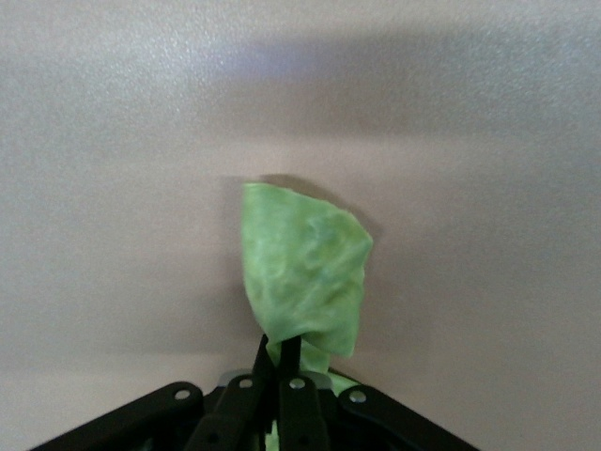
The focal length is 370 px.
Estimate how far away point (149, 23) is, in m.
0.119
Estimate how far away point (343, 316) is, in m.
0.141
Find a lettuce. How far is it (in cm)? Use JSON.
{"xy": [305, 268], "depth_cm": 13.5}
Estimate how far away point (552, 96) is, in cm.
12.5
